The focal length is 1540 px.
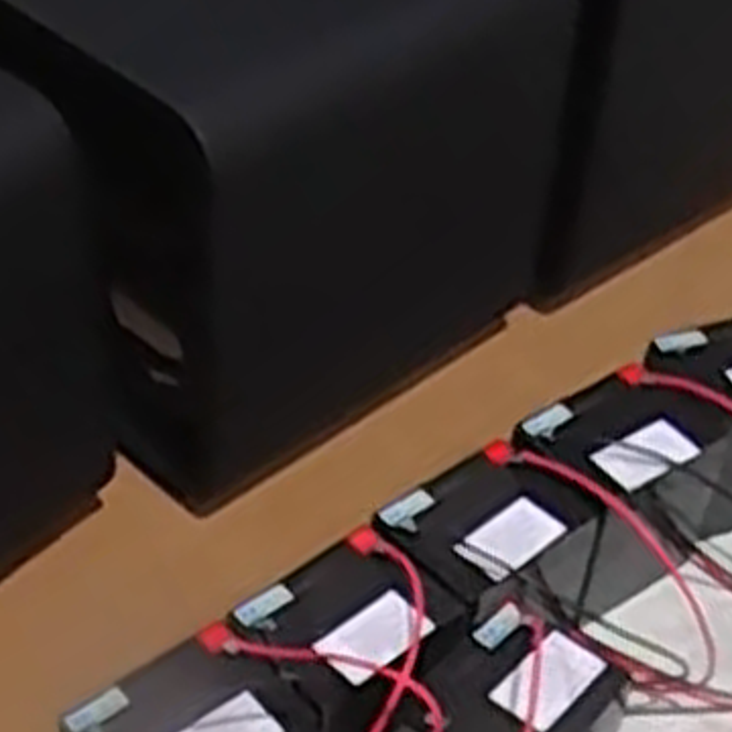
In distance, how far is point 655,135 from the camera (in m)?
0.968

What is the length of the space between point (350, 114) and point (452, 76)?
0.237 ft

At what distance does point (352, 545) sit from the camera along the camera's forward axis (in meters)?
0.727

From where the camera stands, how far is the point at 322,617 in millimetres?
698

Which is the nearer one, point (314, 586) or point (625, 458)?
point (314, 586)

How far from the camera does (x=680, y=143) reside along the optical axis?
998mm

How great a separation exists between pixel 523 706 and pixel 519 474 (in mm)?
140

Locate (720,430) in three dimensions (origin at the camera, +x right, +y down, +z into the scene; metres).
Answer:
(0.182, 0.034, 0.809)

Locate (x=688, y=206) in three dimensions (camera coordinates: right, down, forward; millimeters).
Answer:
(214, -106, 1059)

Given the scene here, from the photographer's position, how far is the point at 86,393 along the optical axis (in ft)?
2.756

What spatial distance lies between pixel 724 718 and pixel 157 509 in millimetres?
318

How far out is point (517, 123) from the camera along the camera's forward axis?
860 mm

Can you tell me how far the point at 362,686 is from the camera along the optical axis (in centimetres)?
66.7

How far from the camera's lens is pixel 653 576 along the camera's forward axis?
0.845m

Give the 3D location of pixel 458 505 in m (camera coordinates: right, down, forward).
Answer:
(0.045, 0.069, 0.756)

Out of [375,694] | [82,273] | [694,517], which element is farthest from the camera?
[694,517]

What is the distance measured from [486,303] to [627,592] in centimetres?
20.2

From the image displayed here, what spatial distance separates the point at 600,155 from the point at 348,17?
218 millimetres

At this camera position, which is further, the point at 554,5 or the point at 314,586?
the point at 554,5

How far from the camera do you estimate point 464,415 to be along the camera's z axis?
94.3 cm

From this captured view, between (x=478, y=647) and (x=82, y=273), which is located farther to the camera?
(x=82, y=273)

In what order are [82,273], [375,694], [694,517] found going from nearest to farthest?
1. [375,694]
2. [82,273]
3. [694,517]

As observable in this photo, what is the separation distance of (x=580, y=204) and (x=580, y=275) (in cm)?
5.6
